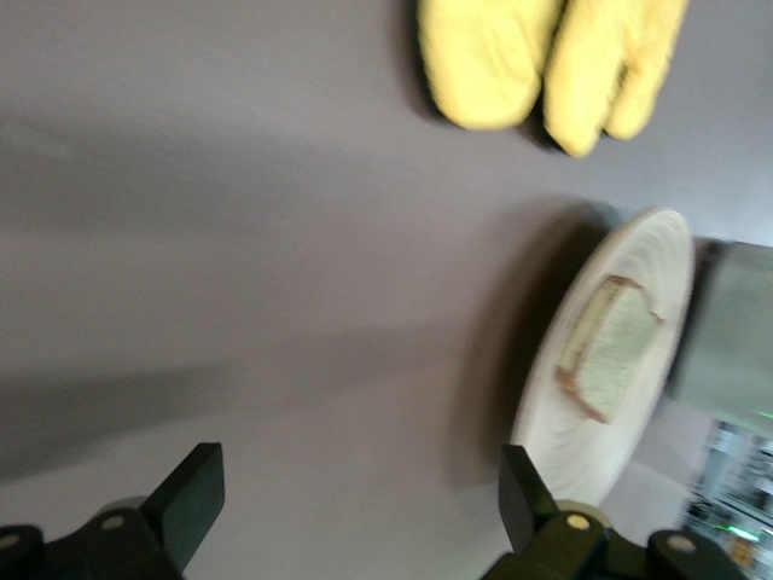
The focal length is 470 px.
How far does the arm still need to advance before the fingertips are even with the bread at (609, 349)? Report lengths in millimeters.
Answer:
The bread at (609, 349) is 213 millimeters ahead.
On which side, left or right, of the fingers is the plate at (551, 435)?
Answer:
Easy: right.
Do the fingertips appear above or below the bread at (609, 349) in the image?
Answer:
The fingertips appear below the bread at (609, 349) in the image.
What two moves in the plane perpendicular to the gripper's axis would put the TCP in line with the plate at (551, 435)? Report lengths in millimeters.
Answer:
It's 133 millimeters to the right and 62 millimeters down in the gripper's frame.
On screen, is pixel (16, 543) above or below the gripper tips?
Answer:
In the photo, pixel (16, 543) is below the gripper tips.
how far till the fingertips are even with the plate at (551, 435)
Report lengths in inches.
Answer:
Roughly 7.4 inches ahead of the tips.
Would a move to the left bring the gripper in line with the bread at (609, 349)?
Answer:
No
